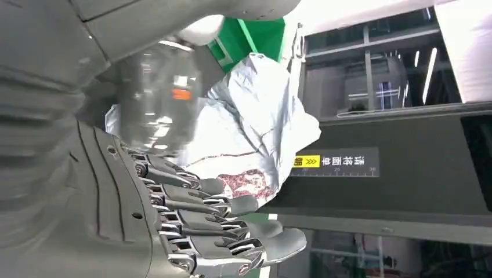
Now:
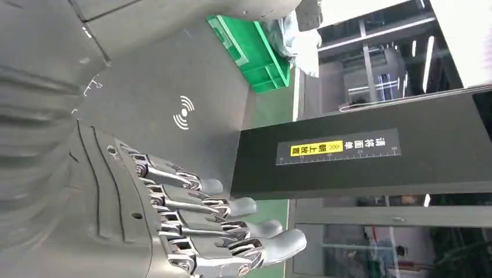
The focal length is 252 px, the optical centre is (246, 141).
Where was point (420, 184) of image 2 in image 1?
[397, 211]
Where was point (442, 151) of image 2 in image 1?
[423, 176]
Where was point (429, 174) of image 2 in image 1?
[406, 200]
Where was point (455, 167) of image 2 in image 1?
[434, 195]
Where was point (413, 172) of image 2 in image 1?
[391, 197]
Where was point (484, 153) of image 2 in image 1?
[467, 182]
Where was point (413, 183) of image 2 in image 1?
[389, 209]
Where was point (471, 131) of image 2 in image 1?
[456, 157]
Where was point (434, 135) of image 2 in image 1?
[417, 158]
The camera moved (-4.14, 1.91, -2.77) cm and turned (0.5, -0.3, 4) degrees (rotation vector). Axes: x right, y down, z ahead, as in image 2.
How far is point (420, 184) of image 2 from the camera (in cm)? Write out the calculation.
Match in image 1: (397, 211)
Lens distortion: small
With the camera's turn undone = (397, 211) rotated by (-0.5, 0.3, -4) degrees = (404, 203)
Disparity in y = 203 - 184 = 19 px
Pixels from centre = 203 - 141 = 62 px
Depth = (focal length · move down - pixels from centre · move ahead) / disparity = (252 · 1.91 - 62 · (-2.77)) / 19 = (481.32 - (-171.74)) / 19 = 653.06 / 19 = 34.4 cm
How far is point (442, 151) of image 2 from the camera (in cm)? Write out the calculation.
Match in image 1: (423, 176)
Lens distortion: small
With the camera's turn undone = (423, 176) rotated by (-0.5, 0.3, -4) degrees = (427, 166)
Disparity in x = 427 - 442 = -15 px
Pixels from centre = 427 - 246 = 181 px
Depth = (focal length · move right - pixels from centre · move ahead) / disparity = (252 · (-4.14) - 181 · (-2.77)) / (-15) = (-1043.28 - (-501.37)) / (-15) = -541.91 / (-15) = 36.1 cm
